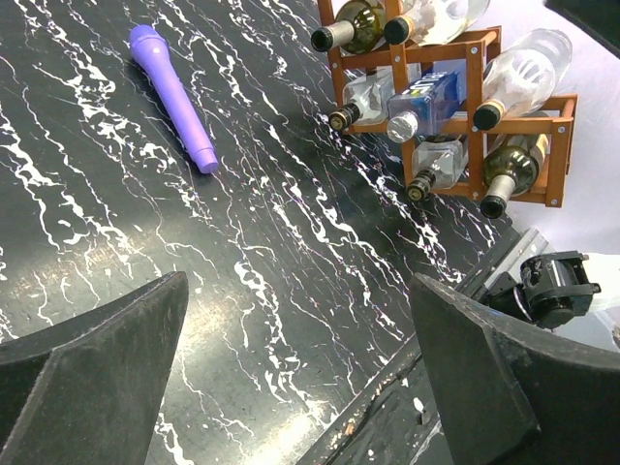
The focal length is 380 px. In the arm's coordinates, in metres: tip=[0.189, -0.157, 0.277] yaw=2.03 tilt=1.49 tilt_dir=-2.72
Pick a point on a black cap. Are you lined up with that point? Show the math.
Black cap: at (487, 116)
Spot straight below the gripper: (174, 403)
Error right in the image ≈ 0.257 m
Error up in the image ≈ 0.292 m
Image right, in the arm's axes = (cos(yaw), sin(yaw)) = (cos(2.03), sin(2.03)) = (-0.443, 0.896)
Image up, in the arm's axes = (-sin(yaw), cos(yaw)) = (-0.896, -0.443)
Move = error right × image right + error up × image up = 0.257 × (-0.443, 0.896) + 0.292 × (-0.896, -0.443) = (-0.375, 0.101) m
Goal = tip + move = (0.189, -0.157) + (-0.375, 0.101) = (-0.186, -0.056) m
Distance to move = √((-0.375)² + 0.101²) = 0.388 m
Lined up (within 0.02 m)? 0.388 ≥ 0.02, so no
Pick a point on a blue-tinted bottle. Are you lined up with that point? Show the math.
Blue-tinted bottle: at (420, 110)
Spot straight below the gripper: (174, 403)
Error right in the image ≈ 0.210 m
Error up in the image ≈ 0.335 m
Image right, in the arm's axes = (cos(yaw), sin(yaw)) = (cos(2.03), sin(2.03)) = (-0.443, 0.896)
Image up, in the arm's axes = (-sin(yaw), cos(yaw)) = (-0.896, -0.443)
Move = error right × image right + error up × image up = 0.210 × (-0.443, 0.896) + 0.335 × (-0.896, -0.443) = (-0.393, 0.040) m
Goal = tip + move = (0.189, -0.157) + (-0.393, 0.040) = (-0.204, -0.117) m
Distance to move = √((-0.393)² + 0.040²) = 0.395 m
Lined up (within 0.02 m)? 0.395 ≥ 0.02, so no
